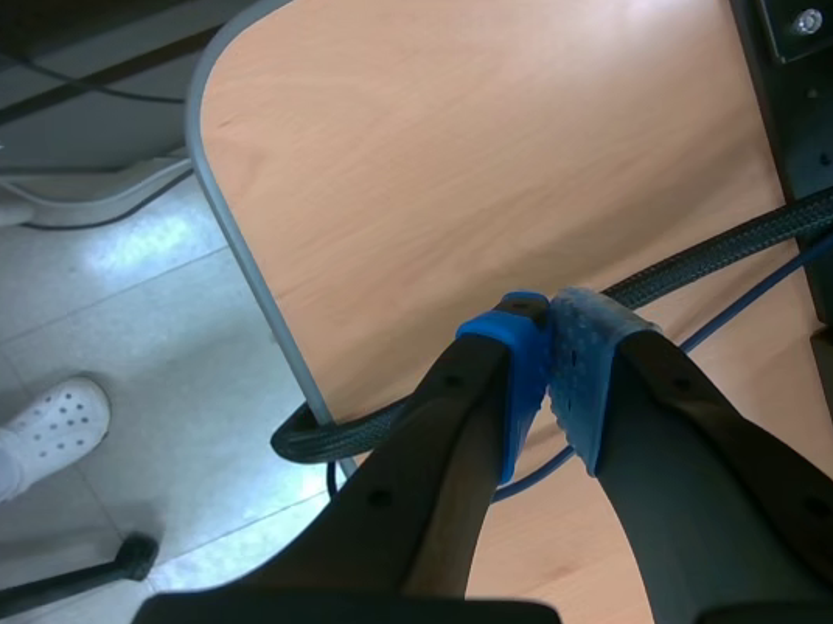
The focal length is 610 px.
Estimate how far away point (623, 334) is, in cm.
10.6
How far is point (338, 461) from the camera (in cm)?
28.8
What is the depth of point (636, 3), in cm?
26.3
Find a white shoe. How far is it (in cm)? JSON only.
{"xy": [66, 421], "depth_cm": 95.4}
